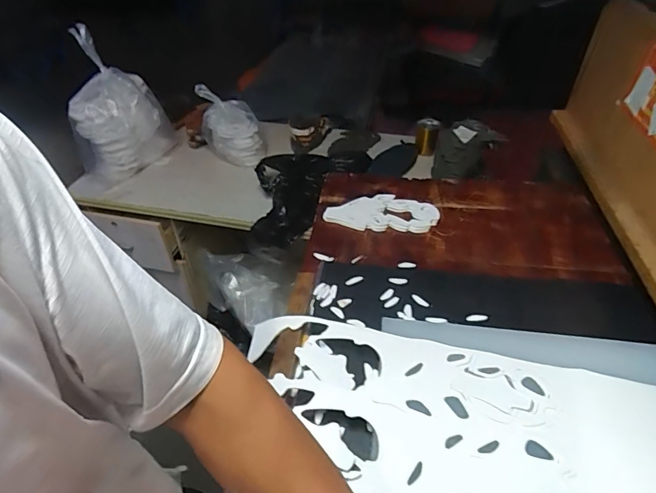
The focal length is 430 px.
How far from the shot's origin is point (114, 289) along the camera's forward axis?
0.277 m

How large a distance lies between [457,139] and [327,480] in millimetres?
966

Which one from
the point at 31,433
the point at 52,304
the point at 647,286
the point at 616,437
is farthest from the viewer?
the point at 647,286

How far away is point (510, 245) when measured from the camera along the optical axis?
0.838 m

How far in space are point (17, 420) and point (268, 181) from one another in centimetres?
101.8

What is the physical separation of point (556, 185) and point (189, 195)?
104.1 centimetres

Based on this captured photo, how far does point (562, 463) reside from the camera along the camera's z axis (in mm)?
497

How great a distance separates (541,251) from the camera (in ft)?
2.676

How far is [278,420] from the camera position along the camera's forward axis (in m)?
0.346

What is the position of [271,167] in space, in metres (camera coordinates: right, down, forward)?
(-0.160, -0.223, 1.218)

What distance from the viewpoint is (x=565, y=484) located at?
1.580ft

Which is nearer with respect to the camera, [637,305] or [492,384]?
[492,384]

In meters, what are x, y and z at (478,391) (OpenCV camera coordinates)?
(0.198, 0.190, 0.571)

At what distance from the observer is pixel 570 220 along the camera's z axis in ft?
2.867

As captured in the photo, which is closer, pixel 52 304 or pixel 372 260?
pixel 52 304

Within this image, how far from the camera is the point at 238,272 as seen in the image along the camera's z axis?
144.9 cm

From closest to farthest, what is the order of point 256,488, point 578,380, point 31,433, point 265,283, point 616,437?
1. point 31,433
2. point 256,488
3. point 616,437
4. point 578,380
5. point 265,283

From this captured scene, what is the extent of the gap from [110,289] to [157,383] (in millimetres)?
77

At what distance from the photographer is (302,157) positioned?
121.1 cm

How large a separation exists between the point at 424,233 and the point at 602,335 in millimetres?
351

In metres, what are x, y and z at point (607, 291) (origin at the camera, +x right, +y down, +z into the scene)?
(0.450, 0.072, 0.709)

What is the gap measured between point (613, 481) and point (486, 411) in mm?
142

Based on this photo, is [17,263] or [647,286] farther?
[647,286]
